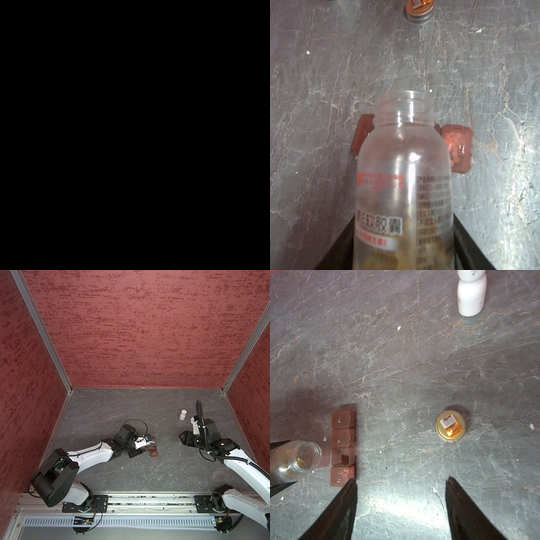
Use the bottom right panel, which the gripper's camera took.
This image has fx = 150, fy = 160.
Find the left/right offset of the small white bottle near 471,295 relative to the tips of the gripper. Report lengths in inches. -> 3.6 right
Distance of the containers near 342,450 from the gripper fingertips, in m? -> 0.182
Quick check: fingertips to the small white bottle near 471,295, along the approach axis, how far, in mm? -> 160
